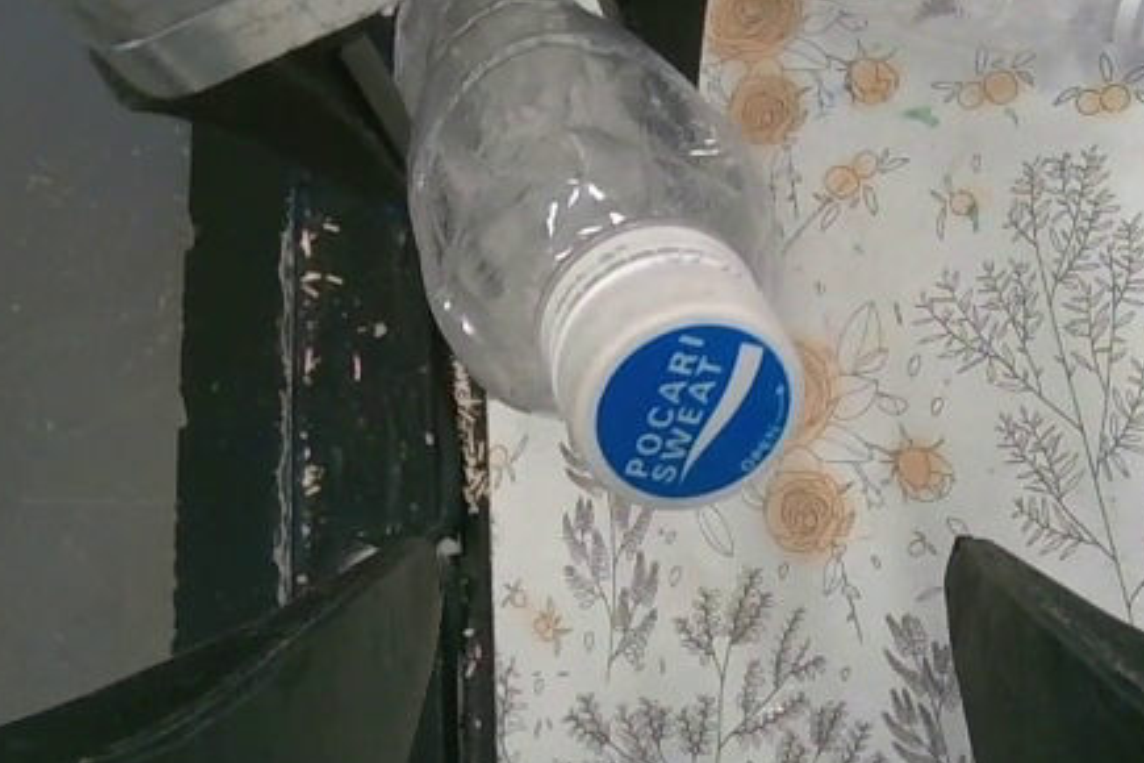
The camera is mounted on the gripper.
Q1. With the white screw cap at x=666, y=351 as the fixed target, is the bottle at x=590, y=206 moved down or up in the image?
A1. Down

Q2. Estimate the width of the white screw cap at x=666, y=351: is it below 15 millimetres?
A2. No

